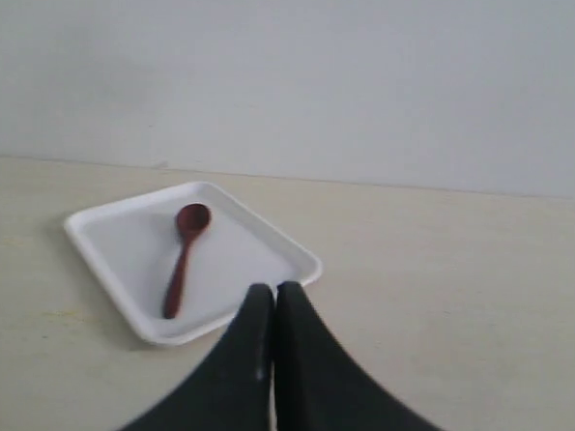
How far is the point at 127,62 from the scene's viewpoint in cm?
61.8

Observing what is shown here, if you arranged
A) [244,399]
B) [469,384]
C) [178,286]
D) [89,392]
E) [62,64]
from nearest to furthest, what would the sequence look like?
[244,399]
[89,392]
[469,384]
[178,286]
[62,64]

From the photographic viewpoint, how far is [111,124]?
26.30 inches

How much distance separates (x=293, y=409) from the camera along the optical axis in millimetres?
75

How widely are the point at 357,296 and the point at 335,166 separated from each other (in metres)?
0.260

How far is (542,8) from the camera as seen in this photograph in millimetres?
551

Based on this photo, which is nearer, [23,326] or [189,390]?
[189,390]

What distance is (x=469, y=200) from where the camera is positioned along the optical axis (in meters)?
0.667

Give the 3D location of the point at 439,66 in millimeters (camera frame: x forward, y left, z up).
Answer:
(596, -190, 188)

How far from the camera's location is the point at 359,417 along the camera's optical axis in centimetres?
6.6

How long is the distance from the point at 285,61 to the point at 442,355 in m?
0.392

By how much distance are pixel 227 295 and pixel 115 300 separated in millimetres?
101

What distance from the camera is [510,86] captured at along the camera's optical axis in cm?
60.5

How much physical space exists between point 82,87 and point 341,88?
0.351m

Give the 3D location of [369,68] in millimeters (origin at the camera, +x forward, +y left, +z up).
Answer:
(602, -105, 188)

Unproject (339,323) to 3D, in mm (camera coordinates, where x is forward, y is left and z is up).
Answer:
(437, -47, -97)

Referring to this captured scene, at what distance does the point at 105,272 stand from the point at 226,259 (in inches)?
4.75

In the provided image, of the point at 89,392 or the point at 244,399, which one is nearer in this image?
the point at 244,399

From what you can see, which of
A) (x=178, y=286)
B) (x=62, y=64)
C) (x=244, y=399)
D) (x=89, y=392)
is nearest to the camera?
(x=244, y=399)

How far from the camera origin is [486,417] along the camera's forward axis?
36.1 cm

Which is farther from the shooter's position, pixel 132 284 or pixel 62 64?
pixel 62 64

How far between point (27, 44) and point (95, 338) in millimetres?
428

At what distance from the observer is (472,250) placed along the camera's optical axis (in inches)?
21.86
